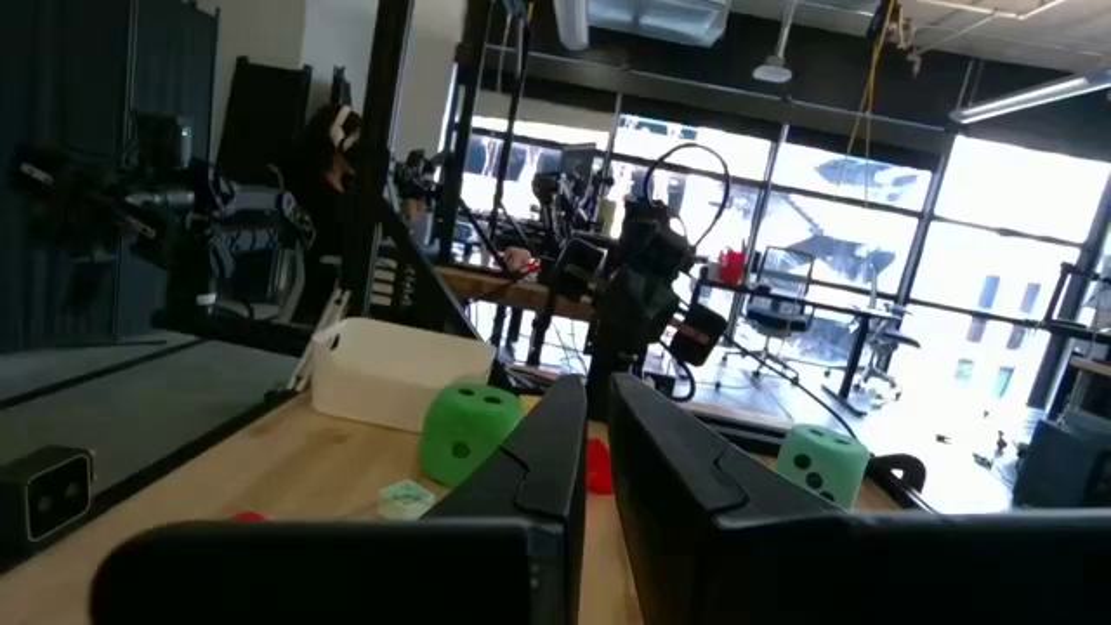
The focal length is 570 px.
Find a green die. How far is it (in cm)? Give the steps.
Pixel: (476, 414)
Endpoints: (425, 470), (495, 389)
Span in pixels = sqrt((495 - 425)**2 + (470 - 389)**2) = 107 px
Physical span ~ 9.8 cm
Depth = focal length * physical span / span in pixels = 570 * 9.8 / 107 = 52.2 cm
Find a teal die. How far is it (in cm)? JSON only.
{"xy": [823, 459], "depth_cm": 59.6}
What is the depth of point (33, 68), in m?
2.22
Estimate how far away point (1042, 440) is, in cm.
330.7
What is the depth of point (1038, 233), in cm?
432.6
